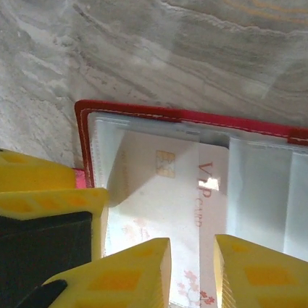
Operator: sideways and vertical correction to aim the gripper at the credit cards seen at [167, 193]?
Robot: left by 1.0 cm; up by 0.5 cm
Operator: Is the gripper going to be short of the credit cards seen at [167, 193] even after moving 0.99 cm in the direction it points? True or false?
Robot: true
